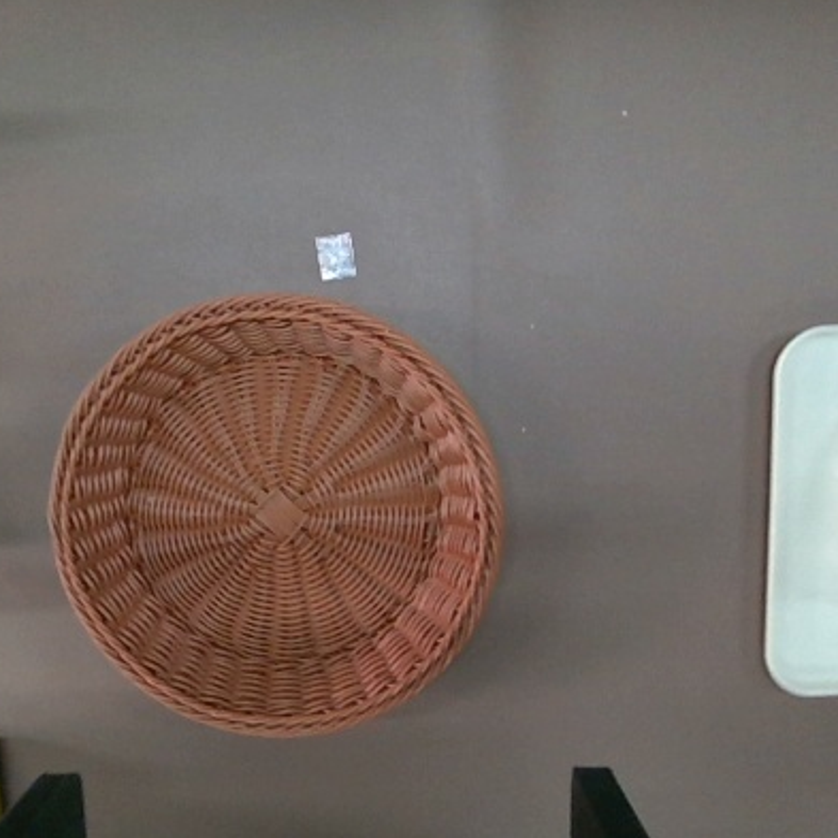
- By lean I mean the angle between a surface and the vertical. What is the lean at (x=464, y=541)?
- Approximately 33 deg.
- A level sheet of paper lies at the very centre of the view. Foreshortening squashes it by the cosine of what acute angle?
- Approximately 4 deg.
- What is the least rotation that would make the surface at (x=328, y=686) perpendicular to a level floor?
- Approximately 33 deg.
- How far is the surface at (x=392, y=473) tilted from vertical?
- Approximately 89 deg.
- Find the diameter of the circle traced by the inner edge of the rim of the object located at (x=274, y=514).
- Approximately 0.274 m.
